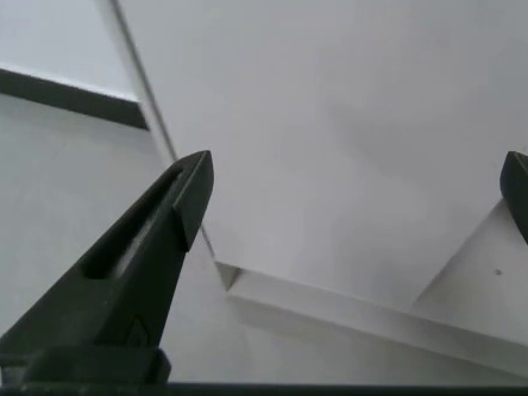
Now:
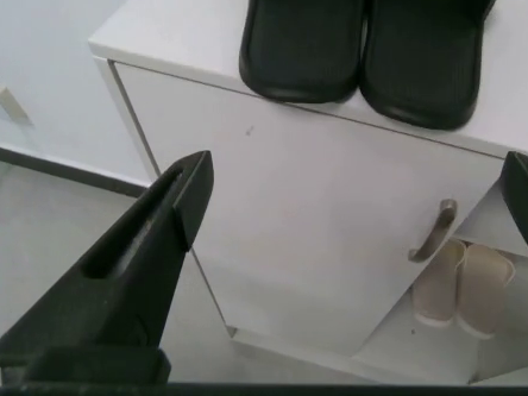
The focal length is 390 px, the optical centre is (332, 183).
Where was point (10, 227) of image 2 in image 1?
out of view
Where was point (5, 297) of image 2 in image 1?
out of view
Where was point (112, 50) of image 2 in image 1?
out of view
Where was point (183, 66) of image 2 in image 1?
out of view
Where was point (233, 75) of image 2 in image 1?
out of view
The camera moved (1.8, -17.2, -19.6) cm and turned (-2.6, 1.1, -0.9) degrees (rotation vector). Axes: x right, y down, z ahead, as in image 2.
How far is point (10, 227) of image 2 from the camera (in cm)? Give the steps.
Match in image 1: out of view, so can't triangulate
Estimated depth ≈ 82.8 cm
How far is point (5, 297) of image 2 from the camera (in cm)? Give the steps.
Match in image 1: out of view, so can't triangulate
Estimated depth ≈ 76.0 cm
